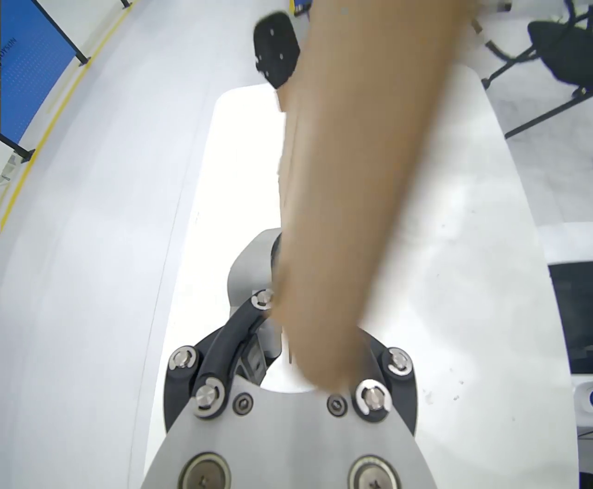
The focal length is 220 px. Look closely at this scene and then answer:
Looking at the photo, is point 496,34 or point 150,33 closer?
point 496,34

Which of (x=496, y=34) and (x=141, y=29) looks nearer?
(x=496, y=34)

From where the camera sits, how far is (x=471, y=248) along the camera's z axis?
0.326 metres

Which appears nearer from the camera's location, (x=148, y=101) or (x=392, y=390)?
(x=392, y=390)

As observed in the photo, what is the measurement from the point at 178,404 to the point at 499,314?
402 mm

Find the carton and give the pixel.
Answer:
[352,176]

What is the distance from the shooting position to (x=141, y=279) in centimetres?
122.2

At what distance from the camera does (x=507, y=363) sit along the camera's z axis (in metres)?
0.272

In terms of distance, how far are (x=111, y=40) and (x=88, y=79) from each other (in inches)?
27.71

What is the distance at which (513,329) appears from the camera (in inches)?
11.14

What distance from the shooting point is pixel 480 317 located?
0.295 meters

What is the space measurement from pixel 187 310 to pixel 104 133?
2.152 m

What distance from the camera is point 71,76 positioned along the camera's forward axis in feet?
7.014

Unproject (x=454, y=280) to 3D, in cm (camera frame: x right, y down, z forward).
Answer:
(24.4, 4.5, 31.6)

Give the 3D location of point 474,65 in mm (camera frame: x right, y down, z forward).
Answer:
(1187, -1181, 1281)

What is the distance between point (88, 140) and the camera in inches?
67.72

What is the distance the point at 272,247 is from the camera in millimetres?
113

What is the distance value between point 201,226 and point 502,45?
233.0 centimetres
